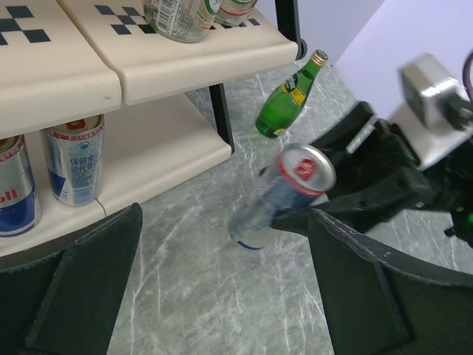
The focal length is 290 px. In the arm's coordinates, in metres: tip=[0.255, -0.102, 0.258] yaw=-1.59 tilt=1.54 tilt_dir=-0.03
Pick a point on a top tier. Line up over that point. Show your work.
Top tier: pixel (157, 66)
Spot straight below the gripper: (143, 315)
Error right in the image ≈ -0.053 m (as if seen from straight overhead; perspective puts the point's pixel right of the landing spot)
Error up in the image ≈ 0.123 m
Image right, in the arm's axes = (cos(yaw), sin(yaw)) = (cos(-1.59), sin(-1.59)) = (-0.019, -1.000)
Image up, in the arm's axes = (-sin(yaw), cos(yaw)) = (1.000, -0.019)
Move = error right * image right + error up * image up = -0.053 * (-0.019, -1.000) + 0.123 * (1.000, -0.019) = (0.124, 0.051) m
Target = tip + move = (0.255, -0.102) + (0.124, 0.051) = (0.379, -0.051) m
Distance to move = sqrt(0.124^2 + 0.051^2) = 0.134 m
Lined up already (within 0.02 m)? 0.134 >= 0.02, so no
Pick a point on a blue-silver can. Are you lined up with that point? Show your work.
Blue-silver can: pixel (20, 214)
Spot straight below the gripper: (143, 315)
Error right in the image ≈ -0.140 m
Error up in the image ≈ 0.061 m
Image right, in the arm's axes = (cos(yaw), sin(yaw)) = (cos(-1.59), sin(-1.59)) = (-0.019, -1.000)
Image up, in the arm's axes = (-sin(yaw), cos(yaw)) = (1.000, -0.019)
Move = error right * image right + error up * image up = -0.140 * (-0.019, -1.000) + 0.061 * (1.000, -0.019) = (0.064, 0.139) m
Target = tip + move = (0.255, -0.102) + (0.064, 0.139) = (0.319, 0.037) m
Distance to move = sqrt(0.064^2 + 0.139^2) = 0.153 m
Lined up (within 0.02 m)? 0.153 >= 0.02, so no
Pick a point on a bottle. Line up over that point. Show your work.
Bottle: pixel (283, 106)
Spot straight below the gripper: (143, 315)
Error right in the image ≈ 0.168 m
Error up in the image ≈ 0.358 m
Image right, in the arm's axes = (cos(yaw), sin(yaw)) = (cos(-1.59), sin(-1.59)) = (-0.019, -1.000)
Image up, in the arm's axes = (-sin(yaw), cos(yaw)) = (1.000, -0.019)
Move = error right * image right + error up * image up = 0.168 * (-0.019, -1.000) + 0.358 * (1.000, -0.019) = (0.355, -0.175) m
Target = tip + move = (0.255, -0.102) + (0.355, -0.175) = (0.610, -0.277) m
Distance to move = sqrt(0.355^2 + (-0.175)^2) = 0.396 m
Lined up already (within 0.02 m)? 0.396 >= 0.02, so no
